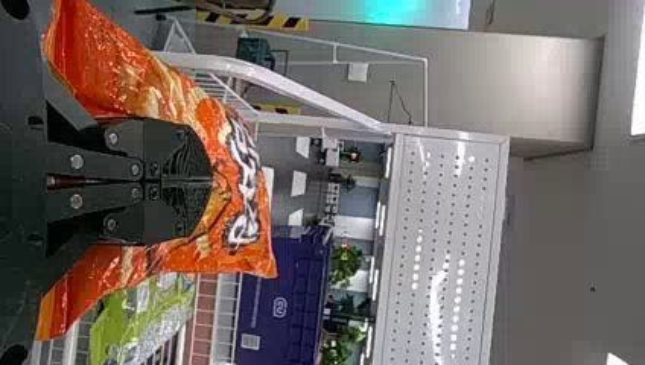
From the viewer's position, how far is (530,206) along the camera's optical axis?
2.691 meters

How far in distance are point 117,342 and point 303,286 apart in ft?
2.850

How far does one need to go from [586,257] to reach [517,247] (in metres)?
0.792

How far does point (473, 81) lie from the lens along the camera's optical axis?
215.1 centimetres

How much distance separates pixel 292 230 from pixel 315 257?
20.5 centimetres

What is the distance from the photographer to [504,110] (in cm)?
212.6

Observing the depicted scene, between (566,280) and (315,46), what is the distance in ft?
7.523

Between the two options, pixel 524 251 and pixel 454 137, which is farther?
pixel 524 251

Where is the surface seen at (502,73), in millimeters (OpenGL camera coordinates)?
(1175, 702, -2134)

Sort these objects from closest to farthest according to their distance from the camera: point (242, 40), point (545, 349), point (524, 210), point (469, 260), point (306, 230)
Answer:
point (469, 260), point (306, 230), point (242, 40), point (545, 349), point (524, 210)

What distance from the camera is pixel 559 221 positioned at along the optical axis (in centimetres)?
231.8

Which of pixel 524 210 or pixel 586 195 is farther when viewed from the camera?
pixel 524 210

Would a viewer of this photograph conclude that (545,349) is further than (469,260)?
Yes

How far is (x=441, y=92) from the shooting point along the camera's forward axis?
7.120 feet

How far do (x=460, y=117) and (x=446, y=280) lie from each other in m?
1.839

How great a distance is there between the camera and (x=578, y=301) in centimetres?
203.7

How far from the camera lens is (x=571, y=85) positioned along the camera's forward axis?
209.0cm

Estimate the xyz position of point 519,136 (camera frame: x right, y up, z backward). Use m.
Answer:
(1.270, 0.291, -2.112)

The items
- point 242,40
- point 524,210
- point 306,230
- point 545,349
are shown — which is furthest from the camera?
point 524,210

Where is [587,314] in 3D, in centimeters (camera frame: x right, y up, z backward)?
(158.8, -79.7, -195.2)

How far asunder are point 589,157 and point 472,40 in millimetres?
1065

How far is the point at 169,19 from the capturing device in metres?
2.041

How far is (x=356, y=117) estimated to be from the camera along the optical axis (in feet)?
1.649
